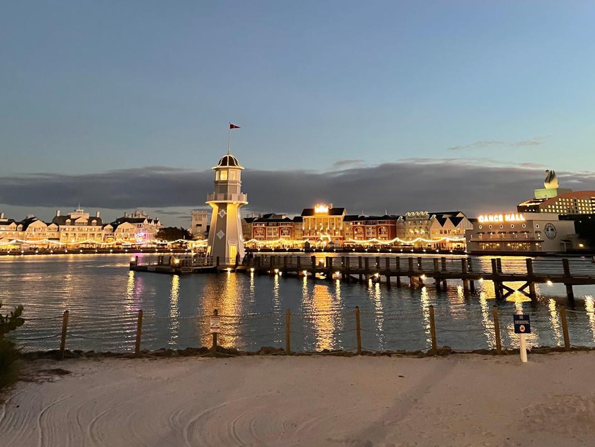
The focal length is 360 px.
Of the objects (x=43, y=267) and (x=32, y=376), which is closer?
(x=32, y=376)

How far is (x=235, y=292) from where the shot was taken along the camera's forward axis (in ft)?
112

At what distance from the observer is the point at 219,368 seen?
9885mm

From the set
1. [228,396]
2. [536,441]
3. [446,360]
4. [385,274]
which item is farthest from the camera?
[385,274]

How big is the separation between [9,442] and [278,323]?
47.8 feet

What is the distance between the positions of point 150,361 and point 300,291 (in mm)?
25525

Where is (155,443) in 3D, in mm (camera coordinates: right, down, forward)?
(-2333, 3607, 5940)

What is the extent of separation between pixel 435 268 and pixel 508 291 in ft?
21.6

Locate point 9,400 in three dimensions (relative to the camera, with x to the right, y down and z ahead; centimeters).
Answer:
(-594, 366, 747)

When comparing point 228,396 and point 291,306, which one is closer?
point 228,396

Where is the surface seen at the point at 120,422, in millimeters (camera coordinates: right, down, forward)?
(-3266, 3670, 6692)

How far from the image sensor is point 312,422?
6.68 m

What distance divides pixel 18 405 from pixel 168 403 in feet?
9.62

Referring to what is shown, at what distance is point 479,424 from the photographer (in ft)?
21.3

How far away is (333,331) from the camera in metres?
17.8

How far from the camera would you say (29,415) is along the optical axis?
22.6ft

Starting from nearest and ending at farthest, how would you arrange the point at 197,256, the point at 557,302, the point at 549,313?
1. the point at 549,313
2. the point at 557,302
3. the point at 197,256

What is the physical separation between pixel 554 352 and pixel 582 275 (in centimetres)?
1990

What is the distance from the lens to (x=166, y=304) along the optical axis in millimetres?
27250

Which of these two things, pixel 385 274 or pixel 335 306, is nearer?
pixel 335 306

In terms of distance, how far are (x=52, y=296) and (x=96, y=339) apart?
19.1m

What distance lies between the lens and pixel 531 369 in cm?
947

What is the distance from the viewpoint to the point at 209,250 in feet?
179
